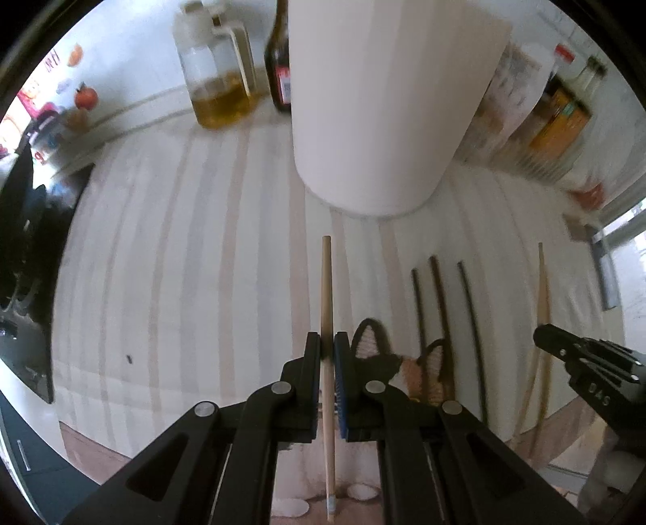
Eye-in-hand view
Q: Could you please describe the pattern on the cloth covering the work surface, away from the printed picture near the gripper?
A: Pale stripes in beige and grey.
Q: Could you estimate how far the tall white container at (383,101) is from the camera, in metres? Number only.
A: 0.122
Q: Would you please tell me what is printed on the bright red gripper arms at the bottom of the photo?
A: The gripper arms are black, not red.
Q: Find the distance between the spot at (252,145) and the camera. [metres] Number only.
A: 0.252
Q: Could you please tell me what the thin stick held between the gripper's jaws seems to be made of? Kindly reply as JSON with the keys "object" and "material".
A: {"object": "thin stick between the gripper's jaws", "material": "wood or bamboo"}
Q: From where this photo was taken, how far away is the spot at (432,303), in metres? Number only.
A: 0.210
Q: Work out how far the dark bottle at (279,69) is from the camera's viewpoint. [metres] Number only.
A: 0.198
